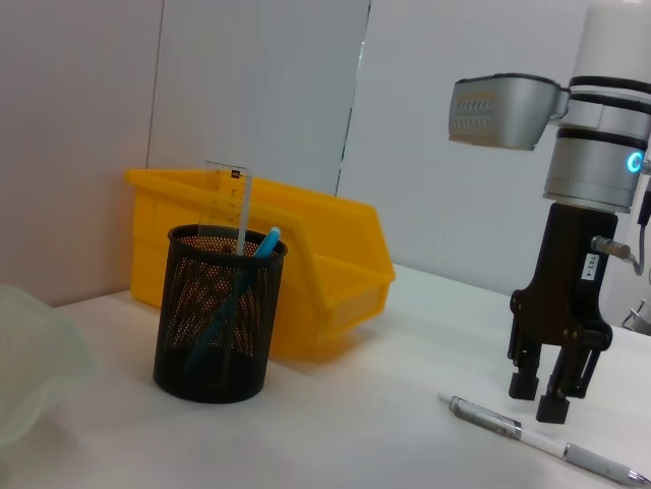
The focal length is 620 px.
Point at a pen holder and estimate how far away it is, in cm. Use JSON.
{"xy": [220, 294], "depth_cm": 40.1}
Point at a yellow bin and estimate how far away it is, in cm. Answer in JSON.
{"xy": [338, 270], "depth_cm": 59.6}
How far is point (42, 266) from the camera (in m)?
0.52
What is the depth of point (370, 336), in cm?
59.4
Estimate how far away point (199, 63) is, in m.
0.62
